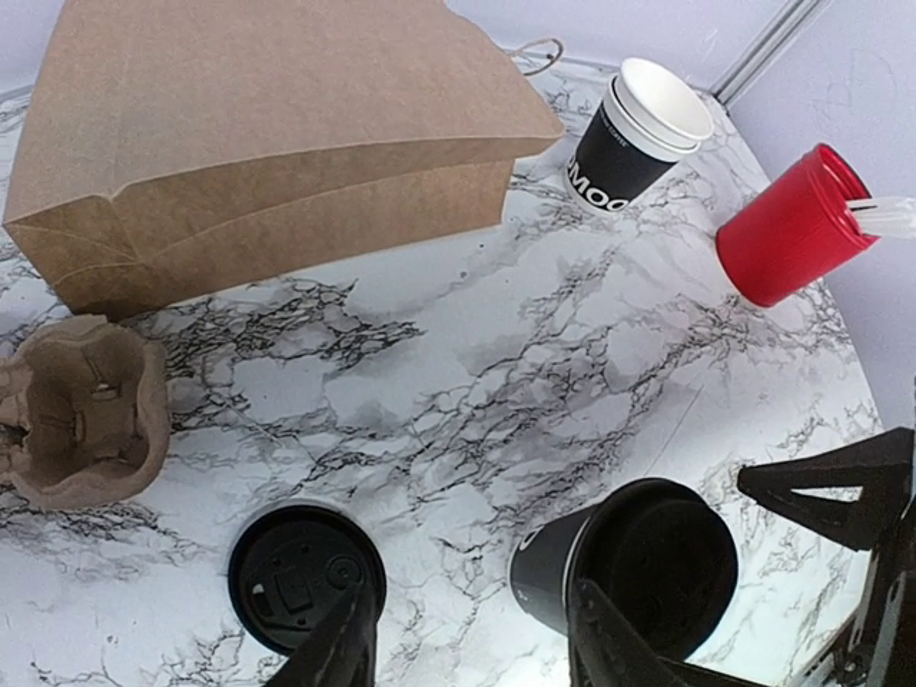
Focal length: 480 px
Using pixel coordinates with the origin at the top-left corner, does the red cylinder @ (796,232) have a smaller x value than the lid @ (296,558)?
no
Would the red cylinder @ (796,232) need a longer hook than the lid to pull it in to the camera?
yes
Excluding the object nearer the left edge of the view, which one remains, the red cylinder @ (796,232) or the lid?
the red cylinder
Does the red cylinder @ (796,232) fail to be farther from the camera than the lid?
no
